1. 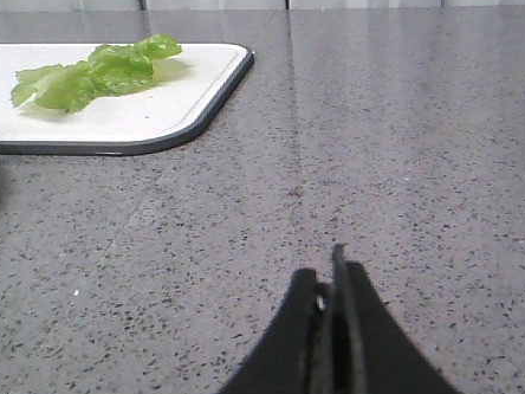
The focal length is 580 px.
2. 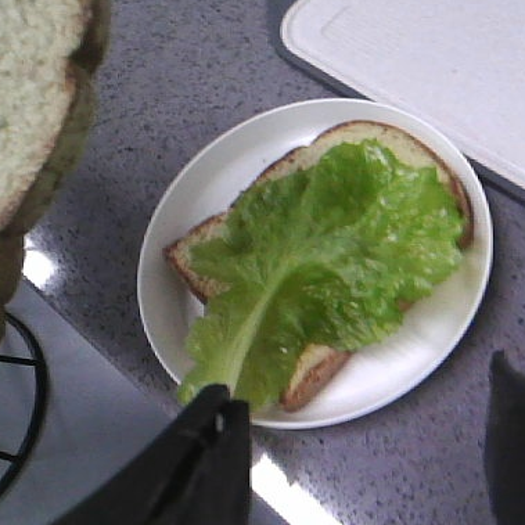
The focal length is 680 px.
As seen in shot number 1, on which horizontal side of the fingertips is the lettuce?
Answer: Left.
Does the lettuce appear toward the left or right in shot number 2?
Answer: Right.
